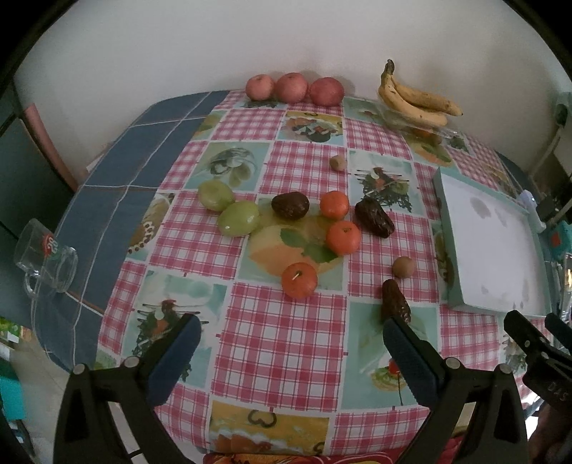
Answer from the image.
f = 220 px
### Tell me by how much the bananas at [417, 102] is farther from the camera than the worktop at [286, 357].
about 134 mm

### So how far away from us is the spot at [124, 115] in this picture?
about 521 mm

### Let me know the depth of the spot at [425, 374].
about 62 mm

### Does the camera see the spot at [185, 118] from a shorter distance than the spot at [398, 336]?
no

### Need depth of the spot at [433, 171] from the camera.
about 319 mm

